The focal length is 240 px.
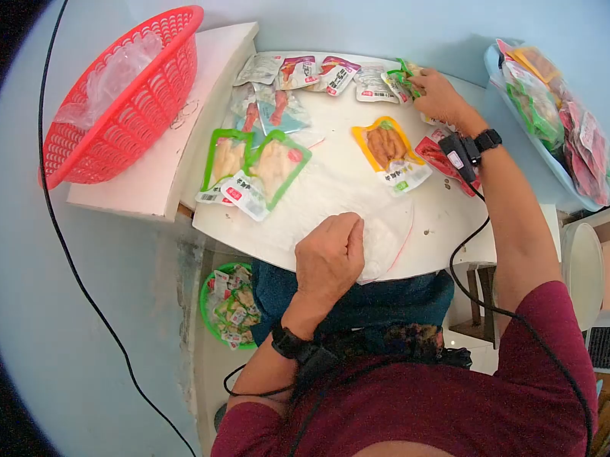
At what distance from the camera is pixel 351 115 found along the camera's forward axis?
0.37 metres

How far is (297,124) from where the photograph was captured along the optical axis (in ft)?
1.21

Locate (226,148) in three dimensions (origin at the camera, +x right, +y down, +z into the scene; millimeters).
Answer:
(-132, -131, 358)

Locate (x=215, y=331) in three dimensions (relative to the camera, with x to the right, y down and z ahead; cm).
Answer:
(-34.7, 38.7, 78.5)

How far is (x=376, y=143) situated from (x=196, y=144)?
0.28 meters

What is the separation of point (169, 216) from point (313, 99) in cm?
31.2

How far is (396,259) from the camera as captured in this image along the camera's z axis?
1.025 feet

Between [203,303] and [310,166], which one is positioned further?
[203,303]

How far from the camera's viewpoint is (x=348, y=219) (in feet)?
0.95

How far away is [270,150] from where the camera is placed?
0.35 metres

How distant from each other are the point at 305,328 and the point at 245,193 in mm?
205

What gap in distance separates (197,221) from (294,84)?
300 mm

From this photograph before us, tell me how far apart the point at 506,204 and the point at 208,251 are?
97.5 centimetres

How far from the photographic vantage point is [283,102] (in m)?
0.37

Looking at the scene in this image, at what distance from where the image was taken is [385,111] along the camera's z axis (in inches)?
14.48

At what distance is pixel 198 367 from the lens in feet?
2.63

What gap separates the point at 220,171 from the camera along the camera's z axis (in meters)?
0.36

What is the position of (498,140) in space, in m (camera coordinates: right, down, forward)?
(0.254, -0.119, 0.217)

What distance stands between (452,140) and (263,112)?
30.3 centimetres
